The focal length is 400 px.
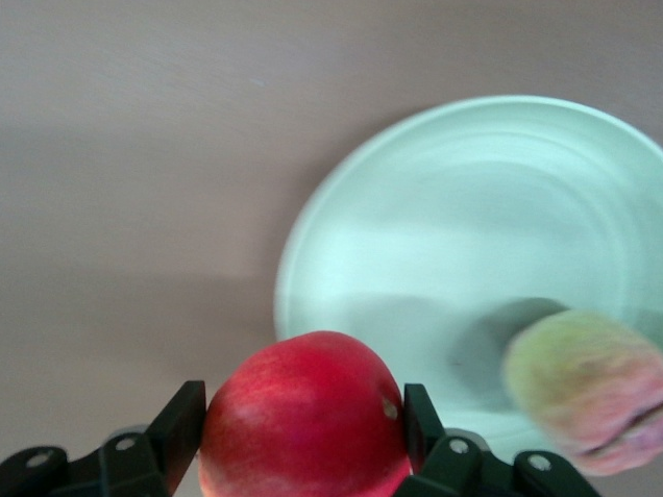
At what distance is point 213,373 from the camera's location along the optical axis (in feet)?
0.864

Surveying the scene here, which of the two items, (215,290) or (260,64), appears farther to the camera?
(215,290)

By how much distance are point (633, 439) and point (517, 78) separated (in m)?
0.185

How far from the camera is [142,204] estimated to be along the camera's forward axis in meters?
0.234

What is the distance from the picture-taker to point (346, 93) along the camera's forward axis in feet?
0.699

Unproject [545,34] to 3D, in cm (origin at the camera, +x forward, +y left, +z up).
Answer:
(20.1, -10.8, 10.8)

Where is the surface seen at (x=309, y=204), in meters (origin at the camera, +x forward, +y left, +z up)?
(0.229, 0.013, 0.025)

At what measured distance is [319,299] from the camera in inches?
9.09

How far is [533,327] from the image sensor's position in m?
0.220

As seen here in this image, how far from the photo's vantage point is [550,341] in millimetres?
205

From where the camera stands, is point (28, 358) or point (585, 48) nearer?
point (585, 48)

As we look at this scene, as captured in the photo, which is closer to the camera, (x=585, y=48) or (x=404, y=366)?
(x=585, y=48)

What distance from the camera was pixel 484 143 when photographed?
0.209 meters

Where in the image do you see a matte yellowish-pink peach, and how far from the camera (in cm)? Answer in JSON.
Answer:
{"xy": [587, 390], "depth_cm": 18.5}

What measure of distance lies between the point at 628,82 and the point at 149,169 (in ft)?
0.851

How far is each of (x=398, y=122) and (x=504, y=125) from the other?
0.053m

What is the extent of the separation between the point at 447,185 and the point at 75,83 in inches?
8.23

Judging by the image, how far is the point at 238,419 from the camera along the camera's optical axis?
0.416 feet
